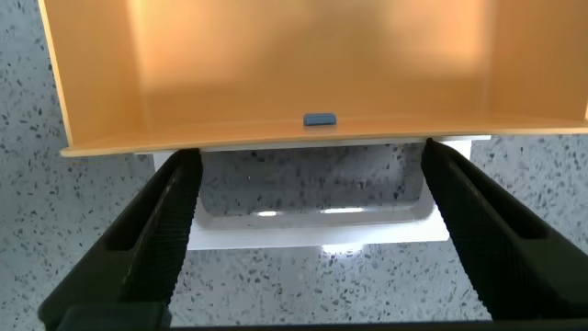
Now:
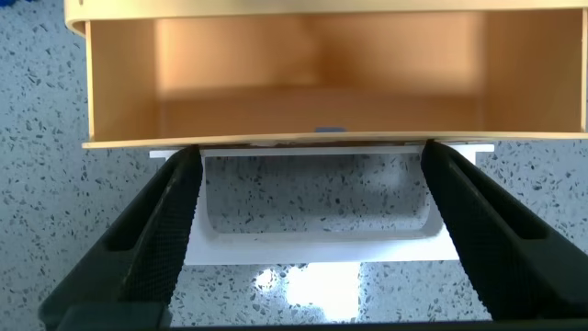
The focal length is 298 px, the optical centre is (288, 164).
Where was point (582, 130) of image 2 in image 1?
moved
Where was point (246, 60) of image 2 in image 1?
out of view
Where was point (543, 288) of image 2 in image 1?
on the gripper
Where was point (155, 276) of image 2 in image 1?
on the gripper
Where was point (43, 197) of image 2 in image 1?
out of view
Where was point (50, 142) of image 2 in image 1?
out of view
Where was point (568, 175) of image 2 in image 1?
out of view
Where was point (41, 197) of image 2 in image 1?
out of view
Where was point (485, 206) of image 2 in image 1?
on the gripper
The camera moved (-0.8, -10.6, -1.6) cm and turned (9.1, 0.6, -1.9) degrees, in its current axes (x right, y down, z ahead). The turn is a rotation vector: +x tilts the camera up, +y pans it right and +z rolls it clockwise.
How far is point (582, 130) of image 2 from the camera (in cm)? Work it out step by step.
Match in image 1: it moved, so can't triangulate
Depth by eye: about 11.0 cm
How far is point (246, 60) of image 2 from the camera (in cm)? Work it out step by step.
Match in image 1: out of view, so can't triangulate
Depth by eye: about 16.1 cm
